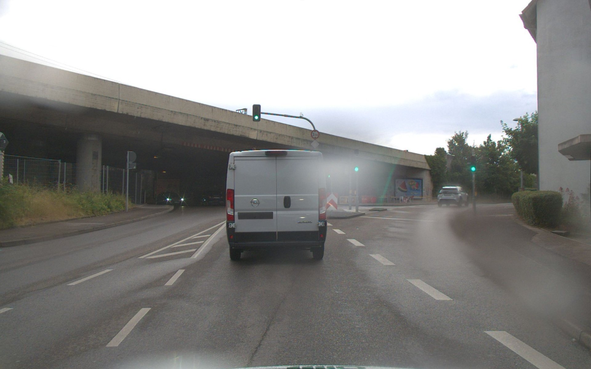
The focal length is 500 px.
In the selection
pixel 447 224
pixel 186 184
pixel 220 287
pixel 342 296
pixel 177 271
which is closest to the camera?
pixel 342 296

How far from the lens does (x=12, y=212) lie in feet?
55.1

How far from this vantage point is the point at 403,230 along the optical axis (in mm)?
17258

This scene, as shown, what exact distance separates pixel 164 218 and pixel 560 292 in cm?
2006

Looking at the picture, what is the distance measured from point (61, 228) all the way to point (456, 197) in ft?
94.2

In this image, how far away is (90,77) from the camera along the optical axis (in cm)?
2916

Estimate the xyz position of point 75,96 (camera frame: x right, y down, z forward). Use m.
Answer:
(-12.83, -4.65, 28.35)

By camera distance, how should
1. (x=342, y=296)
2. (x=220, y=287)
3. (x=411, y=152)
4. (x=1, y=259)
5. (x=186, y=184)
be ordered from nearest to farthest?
(x=342, y=296), (x=220, y=287), (x=1, y=259), (x=411, y=152), (x=186, y=184)

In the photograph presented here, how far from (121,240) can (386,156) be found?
4674cm

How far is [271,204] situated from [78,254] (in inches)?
195

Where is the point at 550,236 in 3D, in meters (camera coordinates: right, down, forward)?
(6.93, 1.44, 13.76)

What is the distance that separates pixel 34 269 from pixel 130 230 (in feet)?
27.5

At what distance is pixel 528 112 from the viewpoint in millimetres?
30097

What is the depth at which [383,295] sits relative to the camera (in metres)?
7.14

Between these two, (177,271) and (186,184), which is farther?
(186,184)

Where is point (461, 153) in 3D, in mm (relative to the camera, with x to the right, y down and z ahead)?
(24402, -3992, 75028)

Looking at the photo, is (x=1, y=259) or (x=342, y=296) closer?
(x=342, y=296)

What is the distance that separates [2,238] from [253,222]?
857 cm

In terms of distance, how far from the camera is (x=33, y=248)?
12.7 meters

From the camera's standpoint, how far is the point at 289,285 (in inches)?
304

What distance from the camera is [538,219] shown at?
17330 millimetres

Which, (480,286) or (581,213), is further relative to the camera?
(581,213)

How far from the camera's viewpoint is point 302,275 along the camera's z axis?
30.4ft
